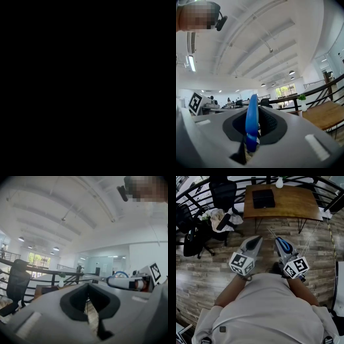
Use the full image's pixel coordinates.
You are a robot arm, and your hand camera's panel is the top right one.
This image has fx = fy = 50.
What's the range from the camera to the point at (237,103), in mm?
Looks like 1457 mm.

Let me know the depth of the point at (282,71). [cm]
I'd estimate 561.3 cm.

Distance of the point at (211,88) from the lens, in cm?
304.0 cm, roughly.

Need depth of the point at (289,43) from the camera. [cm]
246.6 cm, roughly.

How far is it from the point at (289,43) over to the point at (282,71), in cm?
Best guess: 344.3 cm.

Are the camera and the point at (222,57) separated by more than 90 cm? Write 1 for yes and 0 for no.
1

